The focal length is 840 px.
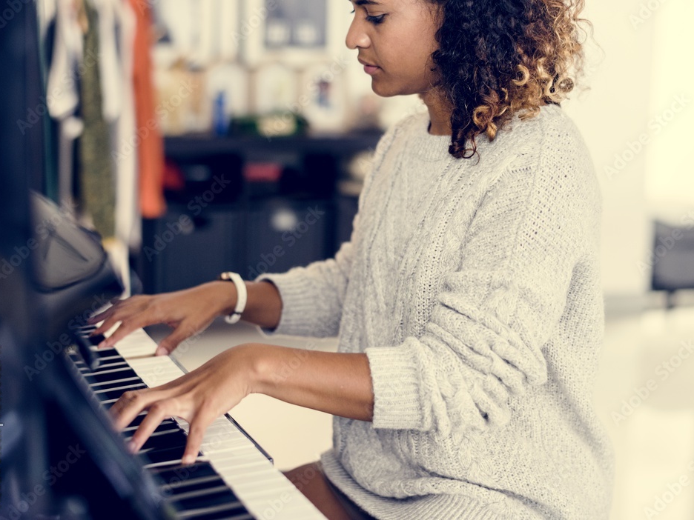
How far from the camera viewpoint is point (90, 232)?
4.52 feet

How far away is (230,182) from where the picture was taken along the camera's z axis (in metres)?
4.28

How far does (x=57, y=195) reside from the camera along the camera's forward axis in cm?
338

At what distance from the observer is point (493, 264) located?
1171mm

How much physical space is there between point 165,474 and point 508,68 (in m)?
0.78

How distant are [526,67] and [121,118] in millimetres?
2725

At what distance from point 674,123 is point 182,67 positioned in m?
2.80

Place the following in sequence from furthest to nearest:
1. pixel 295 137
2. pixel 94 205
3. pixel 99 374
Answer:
pixel 295 137, pixel 94 205, pixel 99 374

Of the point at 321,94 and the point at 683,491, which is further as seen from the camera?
the point at 321,94

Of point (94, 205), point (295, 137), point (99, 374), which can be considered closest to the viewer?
point (99, 374)

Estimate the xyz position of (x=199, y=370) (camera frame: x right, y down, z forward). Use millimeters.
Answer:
(-184, 138, 1053)

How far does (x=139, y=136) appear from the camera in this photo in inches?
149

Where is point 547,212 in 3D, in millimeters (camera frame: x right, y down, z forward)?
(283, -67, 1189)

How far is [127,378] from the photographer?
126 cm

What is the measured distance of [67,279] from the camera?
1.14 meters

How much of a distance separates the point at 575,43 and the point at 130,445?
3.07 feet

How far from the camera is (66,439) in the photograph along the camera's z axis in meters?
1.02

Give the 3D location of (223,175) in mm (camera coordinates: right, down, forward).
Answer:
(-626, -431, 4283)

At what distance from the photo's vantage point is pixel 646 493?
2825 mm

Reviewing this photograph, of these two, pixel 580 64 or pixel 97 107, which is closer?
pixel 580 64

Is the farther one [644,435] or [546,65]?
[644,435]

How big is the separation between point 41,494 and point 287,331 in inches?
41.3

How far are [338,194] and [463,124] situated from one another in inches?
124
